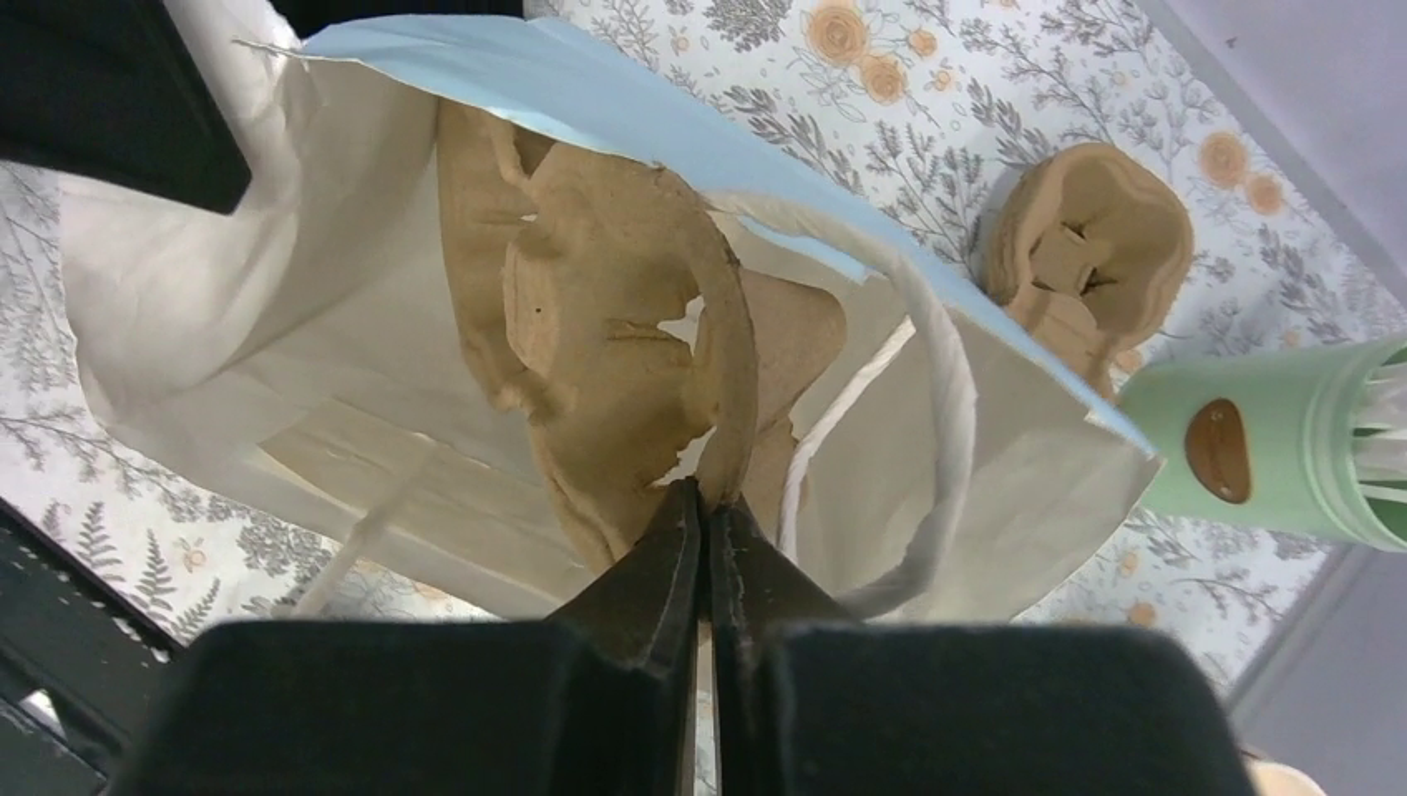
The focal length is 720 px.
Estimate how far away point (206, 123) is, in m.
0.154
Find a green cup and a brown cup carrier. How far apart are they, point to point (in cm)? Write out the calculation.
Green cup: pixel (1291, 390), depth ≈ 36.3 cm
Brown cup carrier: pixel (1092, 241), depth ≈ 44.5 cm
Difference across the image ≈ 11.2 cm
Depth difference = 44.5 − 36.3 = 8.2 cm
Distance = √(difference across the image² + depth difference²) = √(11.2² + 8.2²) = 13.9 cm
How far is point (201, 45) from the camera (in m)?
0.149
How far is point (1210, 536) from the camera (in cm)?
49.3
